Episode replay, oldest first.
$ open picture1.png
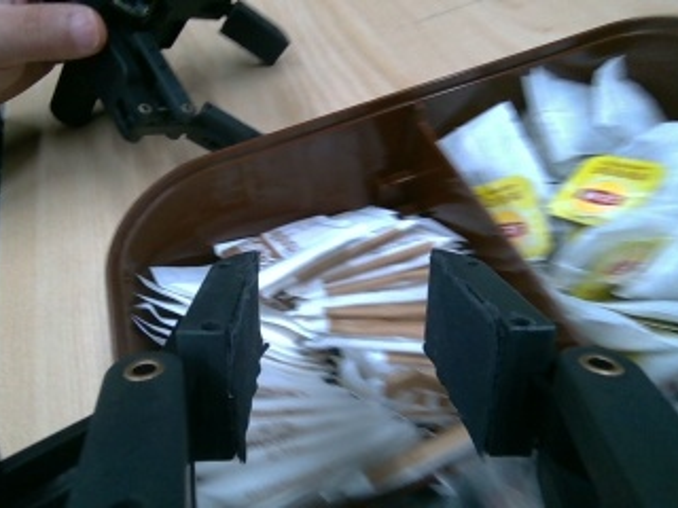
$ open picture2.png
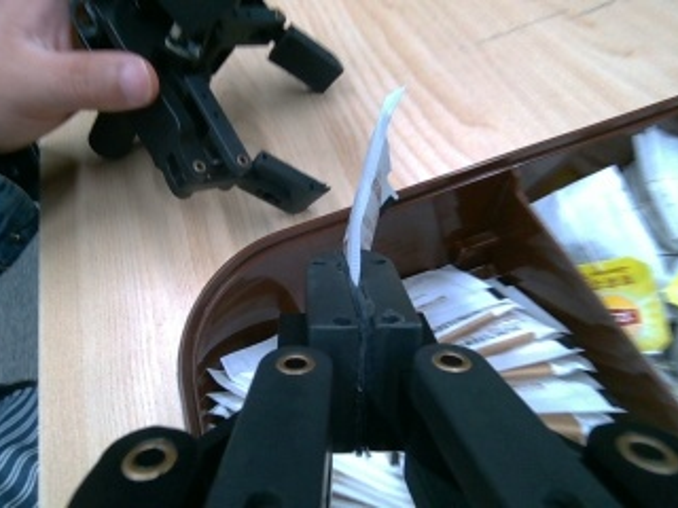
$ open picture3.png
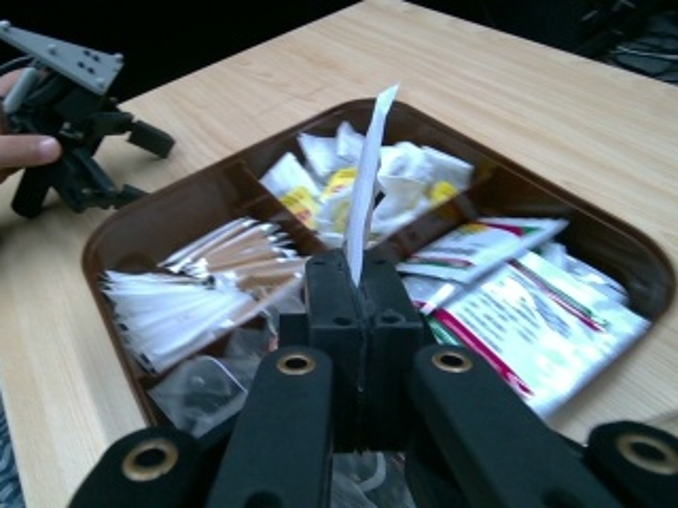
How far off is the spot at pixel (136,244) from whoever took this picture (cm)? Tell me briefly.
The depth is 30.9 centimeters.
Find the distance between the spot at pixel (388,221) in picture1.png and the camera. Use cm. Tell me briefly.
Somewhere near 18.2 centimeters.
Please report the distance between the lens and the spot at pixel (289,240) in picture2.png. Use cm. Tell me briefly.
Estimated at 15.5 centimeters.
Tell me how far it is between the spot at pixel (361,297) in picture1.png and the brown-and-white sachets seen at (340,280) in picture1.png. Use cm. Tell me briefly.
Somewhere around 1.2 centimeters.
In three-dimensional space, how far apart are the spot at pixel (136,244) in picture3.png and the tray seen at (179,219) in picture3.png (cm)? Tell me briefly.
Somewhere around 3.4 centimeters.
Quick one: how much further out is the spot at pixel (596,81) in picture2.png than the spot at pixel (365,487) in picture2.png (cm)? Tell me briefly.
About 14.4 centimeters.
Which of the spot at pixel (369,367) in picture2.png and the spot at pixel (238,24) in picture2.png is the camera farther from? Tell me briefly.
The spot at pixel (238,24) in picture2.png lies farther out.
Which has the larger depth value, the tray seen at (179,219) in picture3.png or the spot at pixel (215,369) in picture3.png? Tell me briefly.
It would be the tray seen at (179,219) in picture3.png.
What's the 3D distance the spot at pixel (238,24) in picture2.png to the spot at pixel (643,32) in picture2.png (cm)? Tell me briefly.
Somewhere around 23.7 centimeters.
